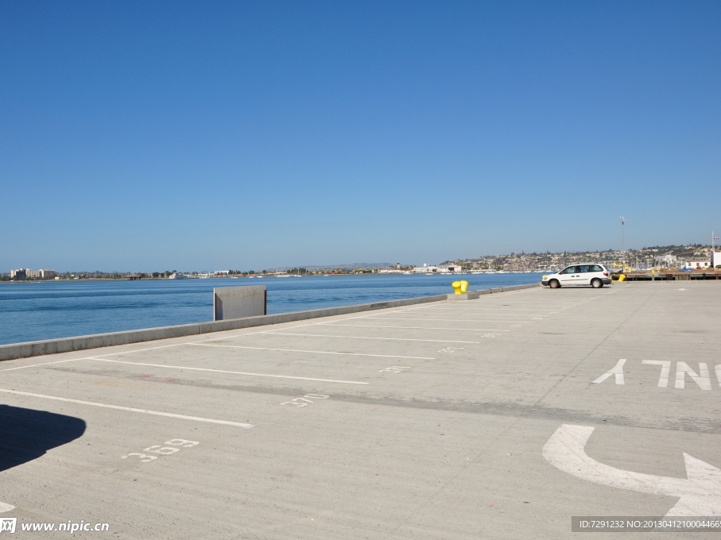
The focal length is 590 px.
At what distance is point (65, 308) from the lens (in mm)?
68606

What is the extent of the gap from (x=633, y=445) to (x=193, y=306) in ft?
218

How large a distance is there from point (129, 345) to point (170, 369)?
3.95m

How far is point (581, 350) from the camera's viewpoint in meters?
12.2

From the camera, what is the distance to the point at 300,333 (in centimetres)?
1563

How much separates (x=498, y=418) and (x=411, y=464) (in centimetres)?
194

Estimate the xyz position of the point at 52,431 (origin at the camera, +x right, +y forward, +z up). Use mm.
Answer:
(-3269, 6233, -1715)

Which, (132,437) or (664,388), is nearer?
(132,437)

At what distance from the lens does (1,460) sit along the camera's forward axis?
5285 millimetres

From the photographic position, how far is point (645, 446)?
5.74 meters

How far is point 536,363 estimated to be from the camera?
35.2 feet

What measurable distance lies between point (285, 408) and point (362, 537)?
142 inches

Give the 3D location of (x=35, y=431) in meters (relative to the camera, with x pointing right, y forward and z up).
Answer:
(-3.44, 6.23, -1.71)

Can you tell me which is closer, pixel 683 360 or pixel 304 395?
pixel 304 395

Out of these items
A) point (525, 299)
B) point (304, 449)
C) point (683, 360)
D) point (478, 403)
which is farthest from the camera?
point (525, 299)

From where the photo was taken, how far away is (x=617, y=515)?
417 centimetres

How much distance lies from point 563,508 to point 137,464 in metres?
3.53

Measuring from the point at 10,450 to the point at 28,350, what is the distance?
6.83 meters

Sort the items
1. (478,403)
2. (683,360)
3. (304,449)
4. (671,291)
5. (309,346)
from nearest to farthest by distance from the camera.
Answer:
1. (304,449)
2. (478,403)
3. (683,360)
4. (309,346)
5. (671,291)

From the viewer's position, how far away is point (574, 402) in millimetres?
7636

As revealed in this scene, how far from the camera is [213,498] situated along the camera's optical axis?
176 inches

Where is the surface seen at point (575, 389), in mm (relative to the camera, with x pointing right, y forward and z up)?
(3023, 8416, -1682)
